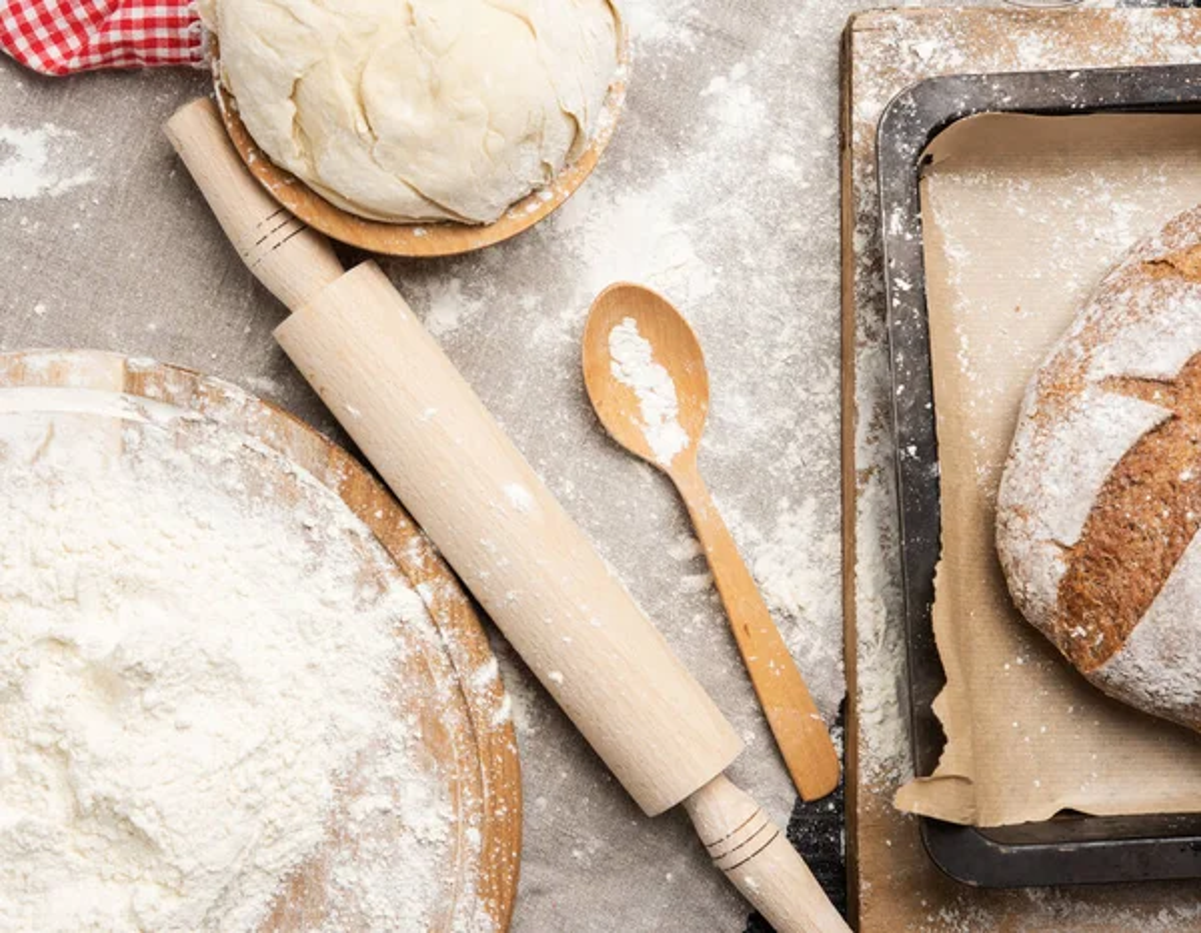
The physical width of the rolling pin handle at x=251, y=211 comes out to 2.5 cm.
Taking the wooden spoon at x=709, y=523 and the spoon handle at x=763, y=649 at their real sizes, the bigger is the wooden spoon.
From the image, the width of the spoon handle at x=763, y=649 is estimated at 1.9 cm.
The overall length of the rolling pin handle at x=251, y=211 works out to 9.9 cm.
